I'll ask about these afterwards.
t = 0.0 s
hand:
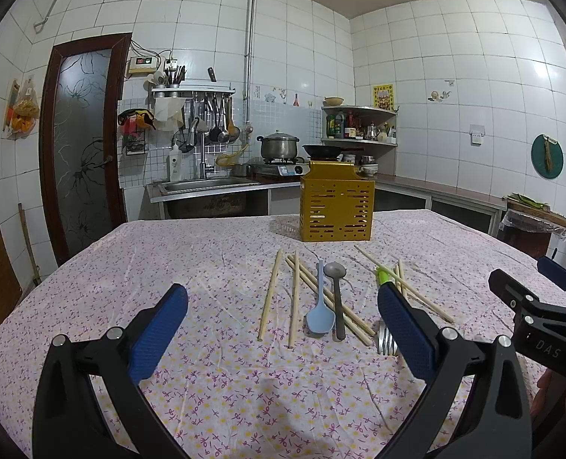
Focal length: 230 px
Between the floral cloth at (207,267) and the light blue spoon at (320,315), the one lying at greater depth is the floral cloth.
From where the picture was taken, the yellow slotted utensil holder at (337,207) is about 454 mm away.
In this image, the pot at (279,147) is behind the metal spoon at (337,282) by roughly 1081 mm.
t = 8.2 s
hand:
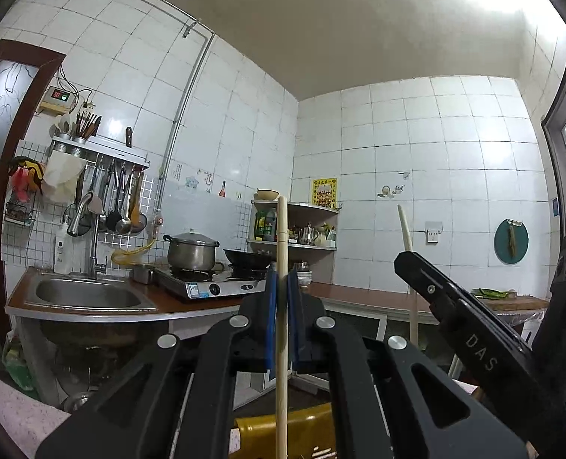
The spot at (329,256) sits 1951 mm from the camera.
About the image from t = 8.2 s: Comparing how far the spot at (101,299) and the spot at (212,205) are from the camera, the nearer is the spot at (101,299).
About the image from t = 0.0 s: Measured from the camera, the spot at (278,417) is 130 mm away.
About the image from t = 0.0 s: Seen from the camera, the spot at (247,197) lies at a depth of 1343 mm.
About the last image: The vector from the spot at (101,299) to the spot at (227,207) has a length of 1135 mm.
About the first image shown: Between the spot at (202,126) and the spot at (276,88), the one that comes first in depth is the spot at (202,126).
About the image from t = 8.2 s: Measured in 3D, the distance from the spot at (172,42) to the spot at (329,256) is 2126 mm.
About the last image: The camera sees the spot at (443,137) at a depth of 1453 mm.
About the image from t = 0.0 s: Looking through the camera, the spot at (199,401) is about 137 mm away.
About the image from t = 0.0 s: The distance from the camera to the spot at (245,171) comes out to 1547 mm.
